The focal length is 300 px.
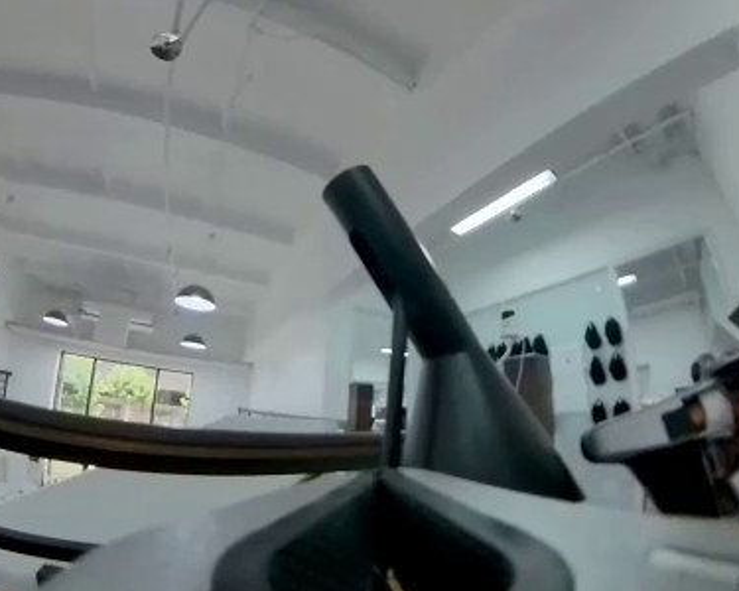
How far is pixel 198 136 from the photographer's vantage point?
2.986 metres

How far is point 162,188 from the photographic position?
361.5 centimetres

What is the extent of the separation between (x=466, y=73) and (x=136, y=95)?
3.272m

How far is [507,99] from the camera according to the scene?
1.416 meters

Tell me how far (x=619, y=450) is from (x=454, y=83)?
95.85 inches

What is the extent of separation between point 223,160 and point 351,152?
159.1cm

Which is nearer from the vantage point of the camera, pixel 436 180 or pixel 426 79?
pixel 436 180

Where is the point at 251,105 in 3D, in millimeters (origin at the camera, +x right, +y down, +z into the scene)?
(-1217, -2014, 2752)

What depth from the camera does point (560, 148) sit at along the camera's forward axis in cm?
124.6

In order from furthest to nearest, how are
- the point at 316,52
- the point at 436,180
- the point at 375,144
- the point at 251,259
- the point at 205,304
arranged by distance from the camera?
the point at 251,259, the point at 205,304, the point at 375,144, the point at 316,52, the point at 436,180

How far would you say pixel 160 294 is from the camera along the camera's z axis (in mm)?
5763

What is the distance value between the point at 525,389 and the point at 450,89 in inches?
80.84

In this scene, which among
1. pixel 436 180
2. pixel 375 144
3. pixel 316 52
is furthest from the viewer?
pixel 375 144

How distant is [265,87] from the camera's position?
257.0 cm

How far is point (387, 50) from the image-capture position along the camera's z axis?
219.7 cm

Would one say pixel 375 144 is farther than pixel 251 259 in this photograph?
No

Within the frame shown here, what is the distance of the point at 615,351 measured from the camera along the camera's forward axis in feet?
8.006

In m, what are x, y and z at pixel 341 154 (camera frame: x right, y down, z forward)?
(-0.324, -1.695, 3.419)

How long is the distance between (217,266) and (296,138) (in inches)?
122.77

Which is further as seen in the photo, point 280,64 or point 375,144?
point 375,144

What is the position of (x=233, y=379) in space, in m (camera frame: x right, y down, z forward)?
(-3.135, 1.892, 6.285)

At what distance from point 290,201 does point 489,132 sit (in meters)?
3.212

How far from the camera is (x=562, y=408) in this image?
9.013ft
